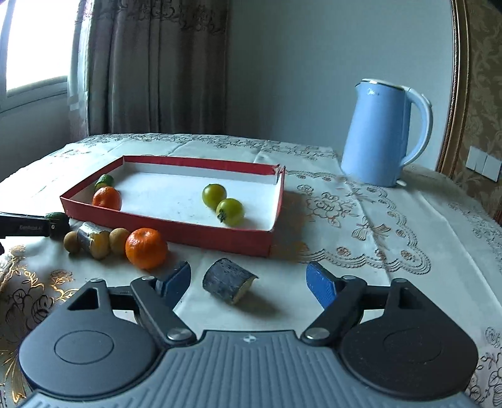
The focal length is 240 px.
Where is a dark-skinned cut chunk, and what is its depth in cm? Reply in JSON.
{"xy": [227, 284], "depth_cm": 17.8}
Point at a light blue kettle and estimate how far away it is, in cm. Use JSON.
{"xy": [381, 135], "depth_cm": 42.2}
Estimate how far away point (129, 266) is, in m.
0.220
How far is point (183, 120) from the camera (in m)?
1.182
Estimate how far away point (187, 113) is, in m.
1.223
